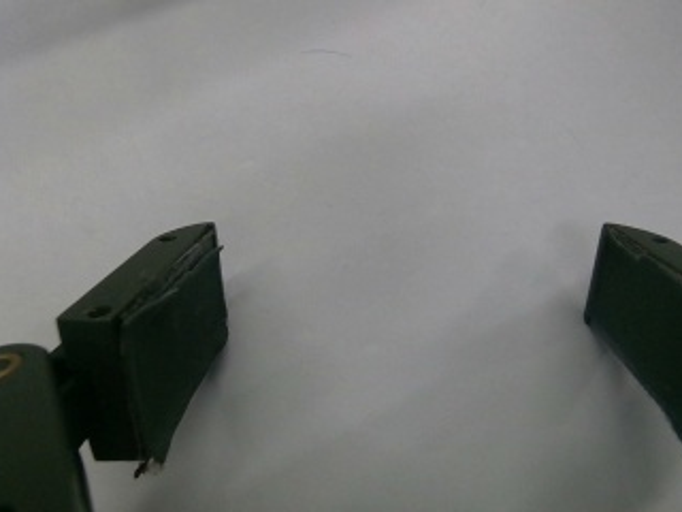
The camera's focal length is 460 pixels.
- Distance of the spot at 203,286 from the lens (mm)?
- About 84 millimeters from the camera.
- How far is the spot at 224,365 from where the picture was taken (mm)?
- I'd estimate 106 millimeters.
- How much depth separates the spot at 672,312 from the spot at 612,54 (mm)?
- Around 67 millimeters deeper.
